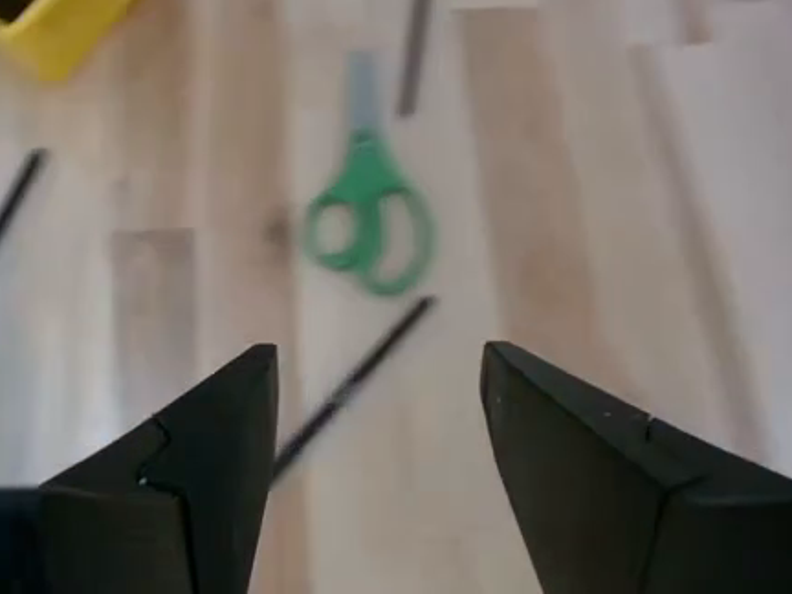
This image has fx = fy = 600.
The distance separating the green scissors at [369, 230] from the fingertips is 16 centimetres.
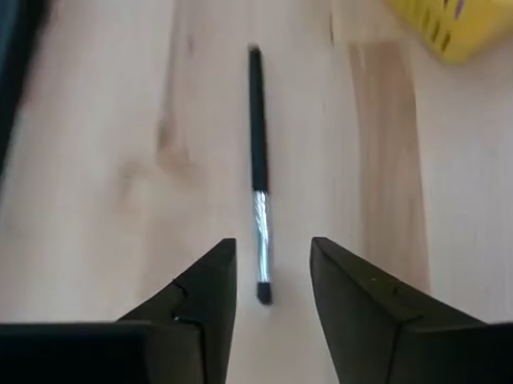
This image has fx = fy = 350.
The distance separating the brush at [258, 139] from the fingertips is 8 centimetres.
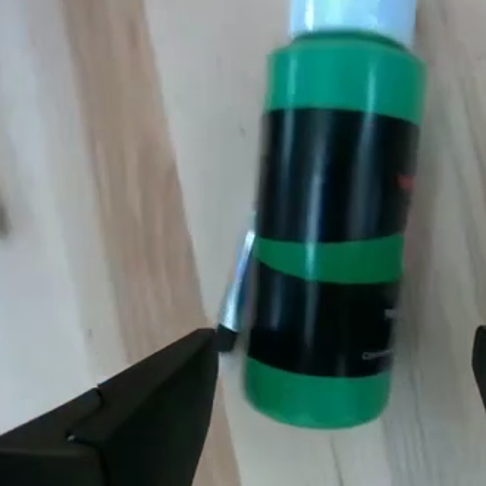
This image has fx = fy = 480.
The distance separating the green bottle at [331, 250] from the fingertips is 3 centimetres.
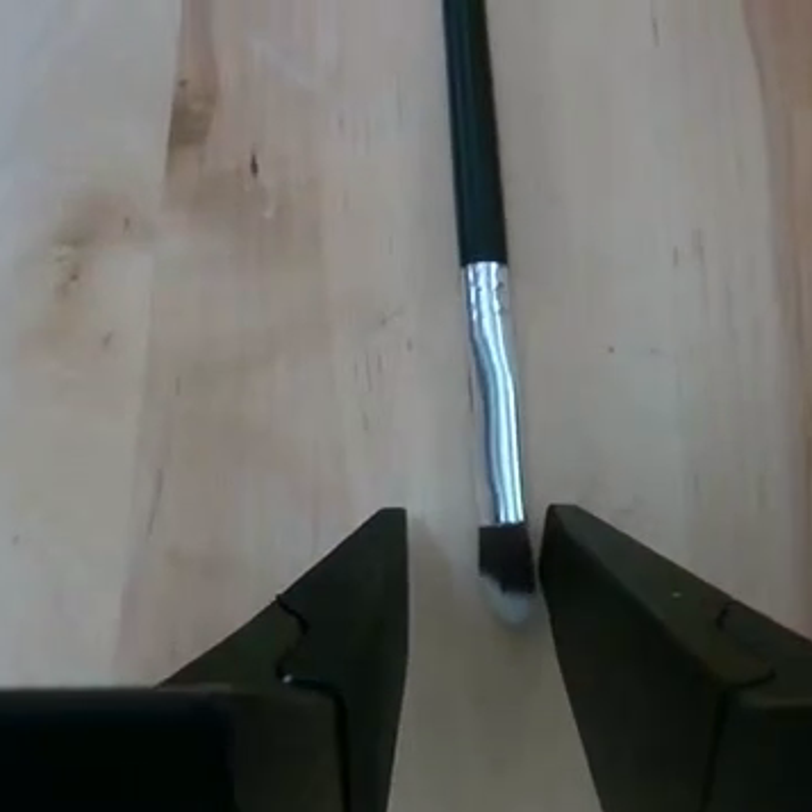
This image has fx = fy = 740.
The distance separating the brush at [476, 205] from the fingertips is 5 centimetres.
